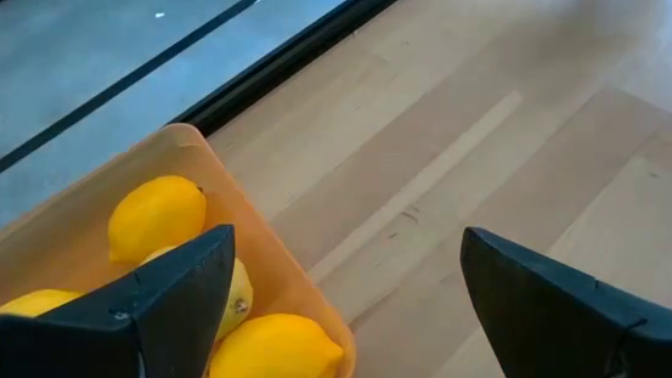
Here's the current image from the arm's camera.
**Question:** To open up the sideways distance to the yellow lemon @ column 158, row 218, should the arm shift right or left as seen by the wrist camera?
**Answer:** right

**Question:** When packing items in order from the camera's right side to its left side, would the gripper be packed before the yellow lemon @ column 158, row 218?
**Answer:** yes

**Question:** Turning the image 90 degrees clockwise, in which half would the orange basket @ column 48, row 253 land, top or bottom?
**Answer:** top

